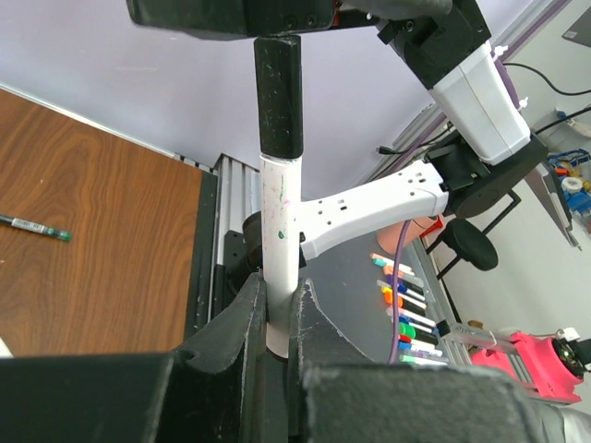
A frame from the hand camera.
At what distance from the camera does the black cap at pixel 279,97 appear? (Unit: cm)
9.2 centimetres

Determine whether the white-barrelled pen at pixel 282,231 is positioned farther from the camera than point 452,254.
no

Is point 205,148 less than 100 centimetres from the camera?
yes

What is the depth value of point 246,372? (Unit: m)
0.078 metres

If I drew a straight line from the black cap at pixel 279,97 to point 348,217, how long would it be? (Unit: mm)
357 millimetres

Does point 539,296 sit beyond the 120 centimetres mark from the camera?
yes

